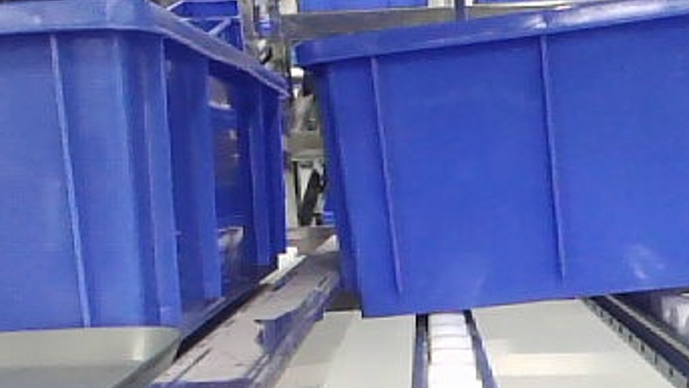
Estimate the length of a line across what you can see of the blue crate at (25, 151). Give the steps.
True size: about 15.1 cm
Opposite edges: (21, 3), (30, 329)
Size in the image = sqrt((30 - 21)^2 + (329 - 3)^2) = 326 px
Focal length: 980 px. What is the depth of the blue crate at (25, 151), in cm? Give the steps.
Distance = focal length * true size / size in the image = 980 * 15.1 / 326 = 45.4 cm
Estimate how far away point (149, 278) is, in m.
0.483
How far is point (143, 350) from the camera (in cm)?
45.5
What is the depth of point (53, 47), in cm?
44.7
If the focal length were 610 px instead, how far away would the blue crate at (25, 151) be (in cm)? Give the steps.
Distance = focal length * true size / size in the image = 610 * 15.1 / 326 = 28.3 cm
